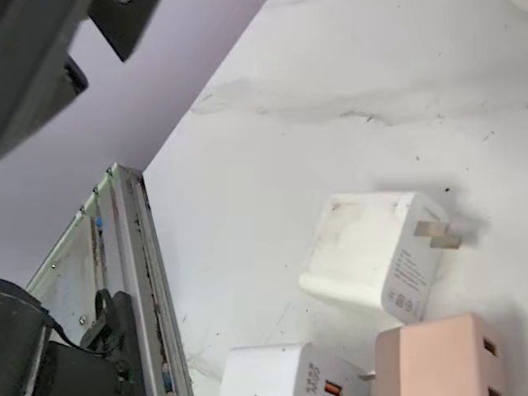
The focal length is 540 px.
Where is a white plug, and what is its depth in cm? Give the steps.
Position in the image: (380, 242)
Endpoints: (318, 227), (435, 270)
Apparent size = sqrt((435 - 318)^2 + (270 - 227)^2) = 125 px
True size: about 6.1 cm
Depth = focal length * true size / apparent size = 540 * 6.1 / 125 = 26.4 cm
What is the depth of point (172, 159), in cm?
53.9
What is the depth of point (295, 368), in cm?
22.9
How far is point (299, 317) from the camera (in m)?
0.316
